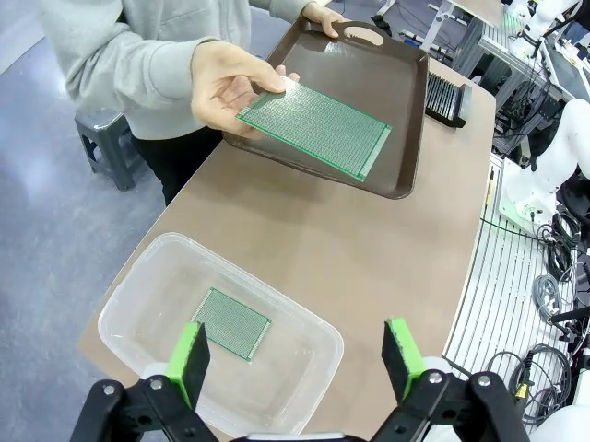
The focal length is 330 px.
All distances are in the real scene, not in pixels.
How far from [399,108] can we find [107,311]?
1.904ft

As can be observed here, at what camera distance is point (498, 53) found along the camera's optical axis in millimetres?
1443

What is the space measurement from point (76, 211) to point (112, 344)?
1.39 metres

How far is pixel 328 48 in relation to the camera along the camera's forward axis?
609 mm

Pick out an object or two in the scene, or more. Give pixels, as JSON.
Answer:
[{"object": "clear box", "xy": [114, 314]}]

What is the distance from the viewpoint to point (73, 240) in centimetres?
138.5

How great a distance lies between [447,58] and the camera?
247.8 cm

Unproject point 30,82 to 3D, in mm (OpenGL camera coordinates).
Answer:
(-2062, 1100, -1805)

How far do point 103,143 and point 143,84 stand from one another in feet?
3.70

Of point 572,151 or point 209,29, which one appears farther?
point 572,151

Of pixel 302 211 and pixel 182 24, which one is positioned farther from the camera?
pixel 302 211

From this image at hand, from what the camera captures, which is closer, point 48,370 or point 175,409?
point 175,409

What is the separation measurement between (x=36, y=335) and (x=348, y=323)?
4.870 feet

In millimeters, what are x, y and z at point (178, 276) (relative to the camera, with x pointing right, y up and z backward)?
(-205, -92, -548)

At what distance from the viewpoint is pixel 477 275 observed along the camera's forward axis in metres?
0.79

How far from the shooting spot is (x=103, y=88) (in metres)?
0.41

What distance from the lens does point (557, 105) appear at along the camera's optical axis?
141.1cm

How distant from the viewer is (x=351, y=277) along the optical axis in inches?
23.50
